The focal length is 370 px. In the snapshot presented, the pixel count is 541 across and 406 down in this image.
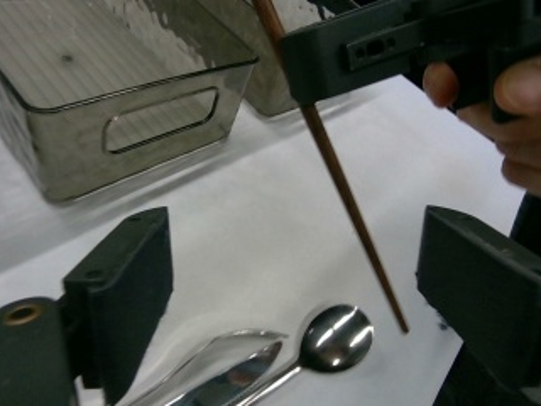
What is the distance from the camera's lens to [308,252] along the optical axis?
0.874 feet

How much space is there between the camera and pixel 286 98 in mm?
334

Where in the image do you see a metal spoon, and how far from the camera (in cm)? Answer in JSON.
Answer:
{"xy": [337, 332], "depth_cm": 22.0}

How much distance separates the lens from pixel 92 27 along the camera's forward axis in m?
0.335

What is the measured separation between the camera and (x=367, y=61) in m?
0.120

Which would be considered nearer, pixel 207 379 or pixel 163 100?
pixel 207 379

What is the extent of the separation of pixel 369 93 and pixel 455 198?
15.8 centimetres

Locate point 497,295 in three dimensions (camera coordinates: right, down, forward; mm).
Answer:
(47, 19, 75)

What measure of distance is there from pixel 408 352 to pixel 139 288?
22.4cm

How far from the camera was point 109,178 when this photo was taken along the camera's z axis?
23.5cm

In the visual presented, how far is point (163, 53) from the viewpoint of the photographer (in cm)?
32.9

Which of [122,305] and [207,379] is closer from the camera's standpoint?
[122,305]

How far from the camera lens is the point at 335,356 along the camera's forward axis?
214mm

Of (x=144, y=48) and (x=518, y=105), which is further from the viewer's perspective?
(x=144, y=48)

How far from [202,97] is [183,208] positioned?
7.9 cm

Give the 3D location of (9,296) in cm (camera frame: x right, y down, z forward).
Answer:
(-13.3, 4.8, 18.5)

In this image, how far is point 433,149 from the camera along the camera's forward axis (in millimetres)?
408

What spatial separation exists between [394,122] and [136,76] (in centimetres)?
27.5
